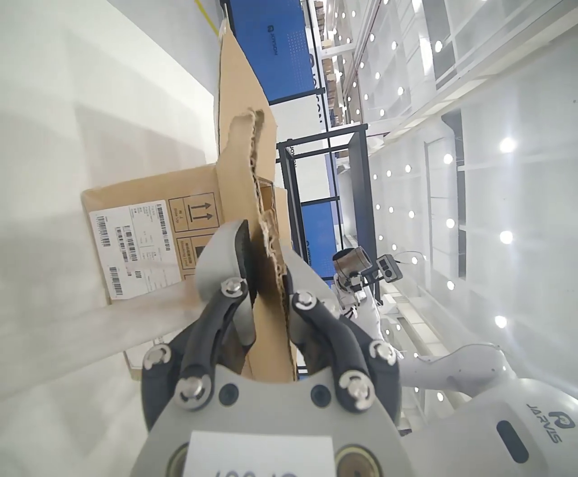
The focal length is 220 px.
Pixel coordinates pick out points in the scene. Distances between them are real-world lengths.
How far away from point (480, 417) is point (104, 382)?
1.849ft

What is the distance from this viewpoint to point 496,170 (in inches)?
132.37

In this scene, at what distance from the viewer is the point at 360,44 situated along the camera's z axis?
13.899 ft

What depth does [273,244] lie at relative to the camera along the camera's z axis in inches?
4.90

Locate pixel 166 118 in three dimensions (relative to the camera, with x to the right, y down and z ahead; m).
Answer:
(-0.200, -0.226, 0.382)

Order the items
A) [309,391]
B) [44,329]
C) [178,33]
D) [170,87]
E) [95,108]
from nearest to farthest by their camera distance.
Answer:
[309,391] < [44,329] < [95,108] < [170,87] < [178,33]

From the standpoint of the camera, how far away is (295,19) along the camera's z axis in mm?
2554

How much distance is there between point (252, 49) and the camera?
2.728 meters

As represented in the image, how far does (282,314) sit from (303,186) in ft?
9.983

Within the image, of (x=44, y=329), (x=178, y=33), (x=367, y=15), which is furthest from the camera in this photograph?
(x=367, y=15)

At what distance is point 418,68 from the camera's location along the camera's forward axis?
3.786 metres

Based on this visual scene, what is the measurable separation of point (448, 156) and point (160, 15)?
507.9 centimetres

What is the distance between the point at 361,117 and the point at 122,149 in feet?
19.115

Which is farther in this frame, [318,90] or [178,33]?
[318,90]

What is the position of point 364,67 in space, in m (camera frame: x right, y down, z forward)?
(1.929, -3.830, 4.550)

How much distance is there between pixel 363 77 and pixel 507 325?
227.04 inches

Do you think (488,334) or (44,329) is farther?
(488,334)

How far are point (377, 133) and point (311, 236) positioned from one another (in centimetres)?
328.8

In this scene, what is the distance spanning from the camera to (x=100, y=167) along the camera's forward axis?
244mm

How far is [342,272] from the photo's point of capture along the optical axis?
0.547m

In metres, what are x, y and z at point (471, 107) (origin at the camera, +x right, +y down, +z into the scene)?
(3.439, -2.371, 3.524)

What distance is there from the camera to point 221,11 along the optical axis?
2.629 meters

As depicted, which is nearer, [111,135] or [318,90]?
[111,135]
